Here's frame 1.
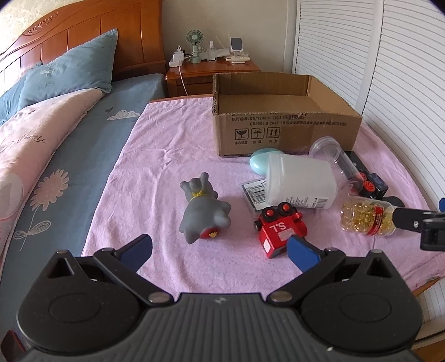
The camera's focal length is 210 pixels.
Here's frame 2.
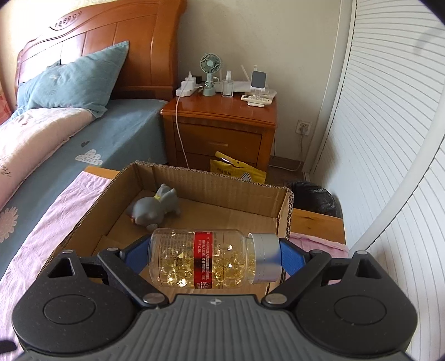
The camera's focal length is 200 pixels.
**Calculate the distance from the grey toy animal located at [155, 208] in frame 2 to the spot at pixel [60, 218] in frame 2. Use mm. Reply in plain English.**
~219 millimeters

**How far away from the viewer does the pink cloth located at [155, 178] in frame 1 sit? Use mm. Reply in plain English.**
The pink cloth located at [155, 178] in frame 1 sits about 307 millimeters away.

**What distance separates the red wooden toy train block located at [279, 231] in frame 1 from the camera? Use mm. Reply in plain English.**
The red wooden toy train block located at [279, 231] in frame 1 sits about 203 millimeters away.

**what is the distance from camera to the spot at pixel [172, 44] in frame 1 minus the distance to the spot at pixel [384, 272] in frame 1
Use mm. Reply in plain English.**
Around 985 millimeters, I think.

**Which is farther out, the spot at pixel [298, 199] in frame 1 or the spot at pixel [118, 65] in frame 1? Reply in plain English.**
The spot at pixel [118, 65] in frame 1 is farther.

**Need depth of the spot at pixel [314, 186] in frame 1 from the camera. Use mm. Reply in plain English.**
215 millimeters, roughly.

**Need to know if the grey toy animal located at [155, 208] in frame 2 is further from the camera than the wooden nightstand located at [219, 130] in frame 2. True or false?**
false

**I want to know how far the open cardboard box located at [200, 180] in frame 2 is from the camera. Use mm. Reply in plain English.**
I'd estimate 304 millimeters.

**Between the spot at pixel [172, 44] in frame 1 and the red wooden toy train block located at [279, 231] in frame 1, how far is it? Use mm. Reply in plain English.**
Around 1316 millimeters, point to point.

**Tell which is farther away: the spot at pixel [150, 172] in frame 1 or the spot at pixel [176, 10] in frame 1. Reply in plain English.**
The spot at pixel [176, 10] in frame 1, I'd say.

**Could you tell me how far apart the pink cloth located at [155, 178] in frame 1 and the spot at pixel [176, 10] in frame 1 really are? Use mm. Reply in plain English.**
Straight line: 1228 millimeters.

